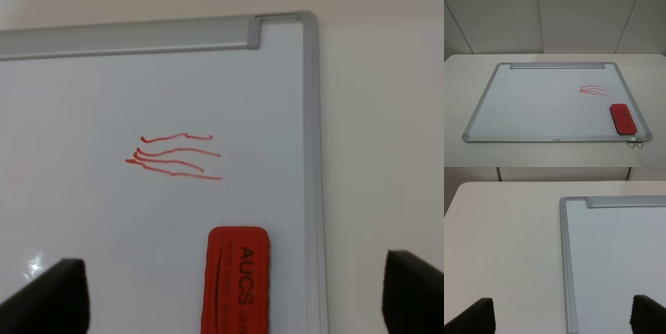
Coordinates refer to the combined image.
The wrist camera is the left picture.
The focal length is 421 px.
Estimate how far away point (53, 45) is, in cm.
55.8
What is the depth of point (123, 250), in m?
0.436
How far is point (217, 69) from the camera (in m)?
0.511
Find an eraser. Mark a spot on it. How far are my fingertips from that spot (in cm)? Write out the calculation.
Where the fingertips would meet: at (232, 273), depth ≈ 12.0 cm
Eraser: at (237, 278), depth ≈ 38.1 cm
Ahead = object depth - fingertip depth = 38.1 - 12.0 = 26.1 cm
Right of the fingertips ≈ 0.9 cm
Down from the fingertips ≈ 6.9 cm
Straight-line distance = sqrt(ahead^2 + right^2 + down^2) = sqrt(26.1^2 + 0.9^2 + 6.9^2) = 27.0 cm
